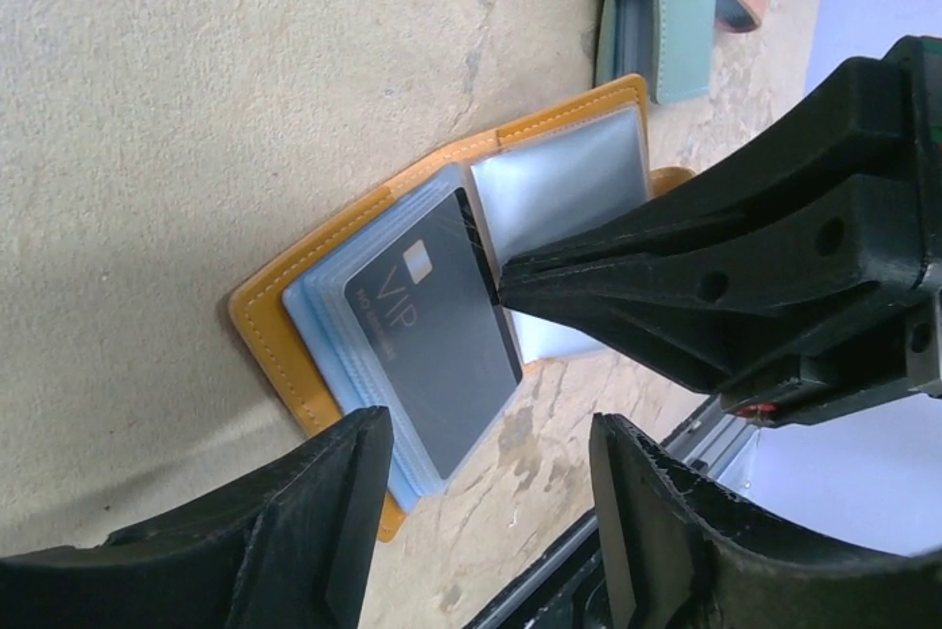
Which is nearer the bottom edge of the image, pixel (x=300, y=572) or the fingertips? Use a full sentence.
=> Pixel (x=300, y=572) is nearer the bottom of the image than the fingertips.
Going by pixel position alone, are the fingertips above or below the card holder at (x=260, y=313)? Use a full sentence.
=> The fingertips appear below the card holder at (x=260, y=313) in the image.
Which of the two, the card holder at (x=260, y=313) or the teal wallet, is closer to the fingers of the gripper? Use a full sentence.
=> Comparing distances from the fingertips to the card holder at (x=260, y=313) and to the teal wallet, the shorter one belongs to the card holder.
